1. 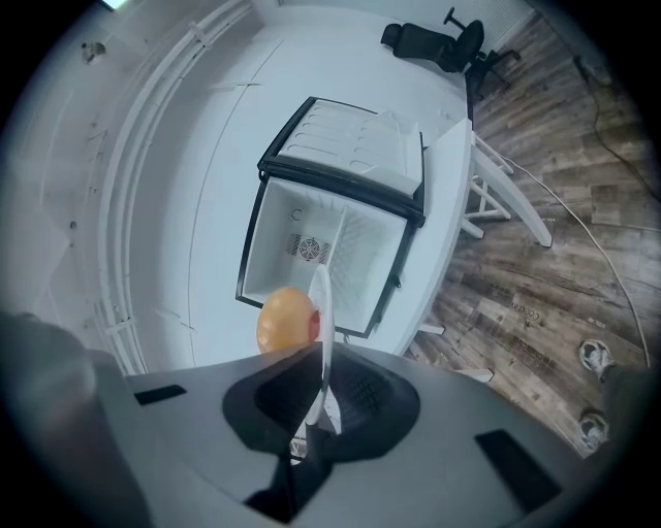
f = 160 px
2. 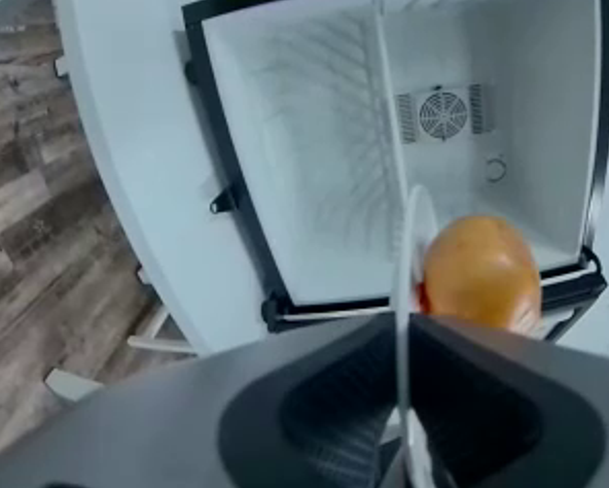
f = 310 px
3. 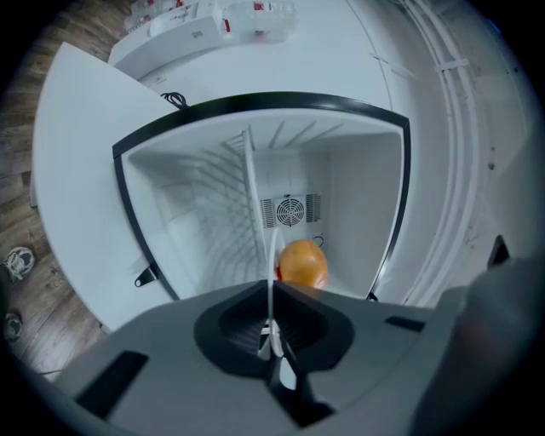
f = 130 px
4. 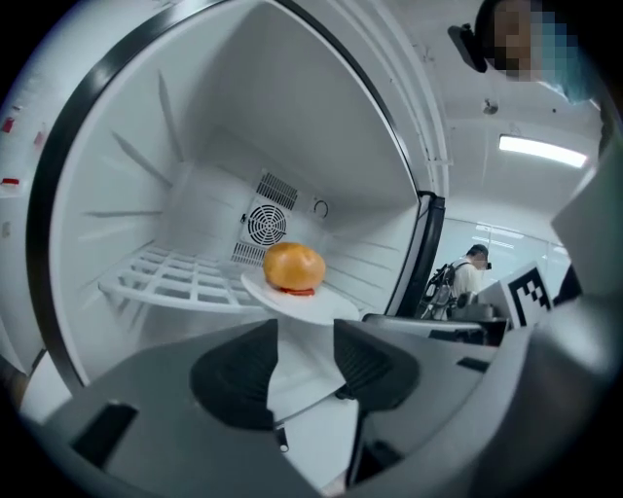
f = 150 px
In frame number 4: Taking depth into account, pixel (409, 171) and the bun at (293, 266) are 23 centimetres apart.
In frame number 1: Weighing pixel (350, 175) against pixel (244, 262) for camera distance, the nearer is pixel (350, 175).
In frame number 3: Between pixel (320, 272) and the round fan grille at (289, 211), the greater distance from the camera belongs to the round fan grille at (289, 211).
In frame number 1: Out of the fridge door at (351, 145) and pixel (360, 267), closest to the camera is the fridge door at (351, 145).
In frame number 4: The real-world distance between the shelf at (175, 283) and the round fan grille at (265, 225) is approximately 20 centimetres.
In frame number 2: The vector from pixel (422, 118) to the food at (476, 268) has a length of 40 centimetres.
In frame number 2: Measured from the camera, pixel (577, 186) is 29 centimetres away.
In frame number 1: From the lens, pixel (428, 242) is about 35 centimetres away.
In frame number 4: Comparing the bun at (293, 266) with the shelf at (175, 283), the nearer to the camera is the shelf.
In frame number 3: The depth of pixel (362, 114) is 11 centimetres.
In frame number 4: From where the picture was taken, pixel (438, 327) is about 8 centimetres away.
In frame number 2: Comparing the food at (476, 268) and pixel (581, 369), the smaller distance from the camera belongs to pixel (581, 369).
